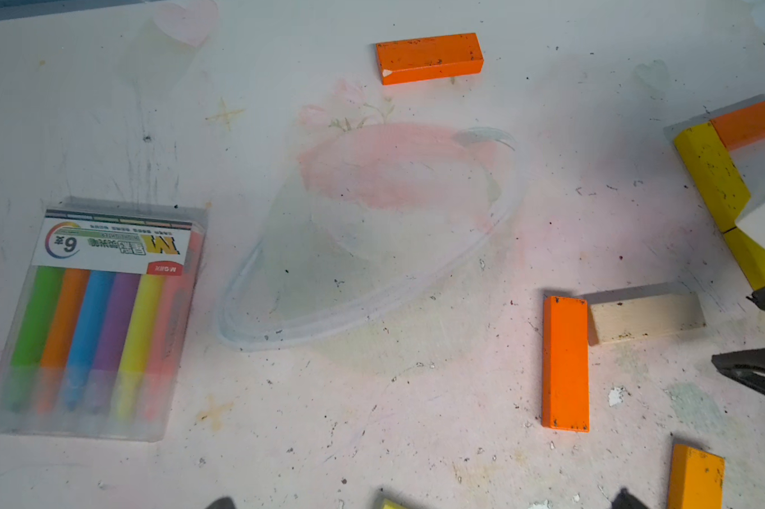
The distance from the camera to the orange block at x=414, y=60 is 13 inches.
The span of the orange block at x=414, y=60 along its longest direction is 3 inches.
